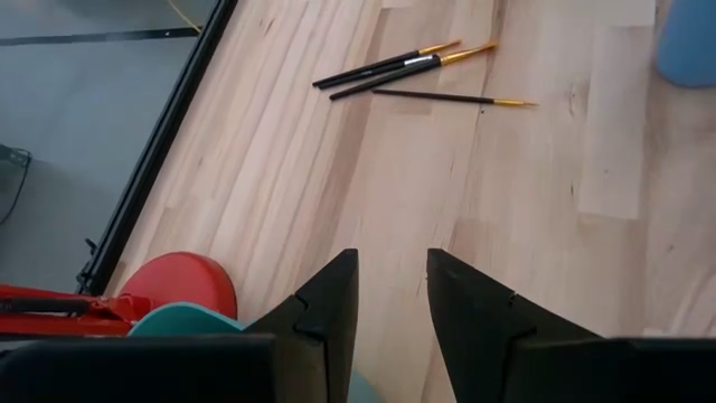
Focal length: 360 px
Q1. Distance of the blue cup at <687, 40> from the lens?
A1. Around 26.8 cm.

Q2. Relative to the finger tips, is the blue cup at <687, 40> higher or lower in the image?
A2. The blue cup at <687, 40> is higher in the image.

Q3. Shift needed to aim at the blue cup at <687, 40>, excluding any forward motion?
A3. 23.3 cm right and 7.9 cm up, then it's aligned.

